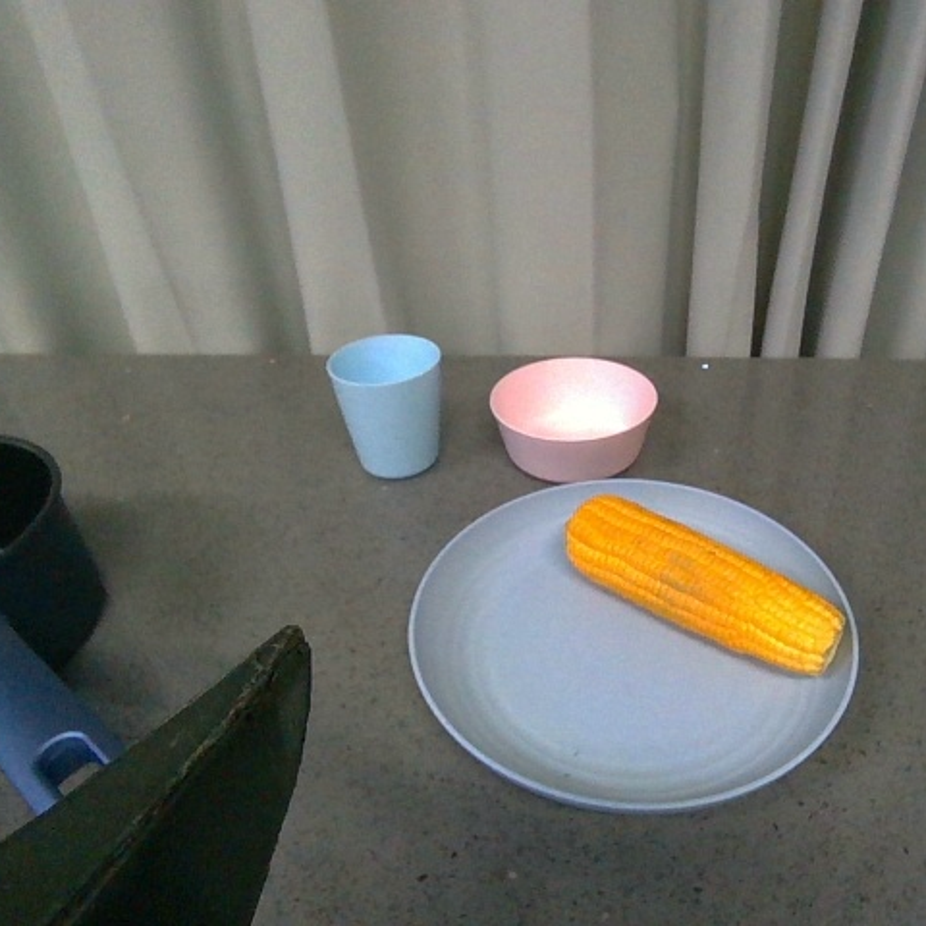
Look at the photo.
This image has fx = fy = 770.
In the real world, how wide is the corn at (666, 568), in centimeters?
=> It measures about 4.7 centimeters.
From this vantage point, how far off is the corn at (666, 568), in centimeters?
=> 39.8 centimeters from the camera.
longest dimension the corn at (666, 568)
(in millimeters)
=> I'd guess 154 millimeters.
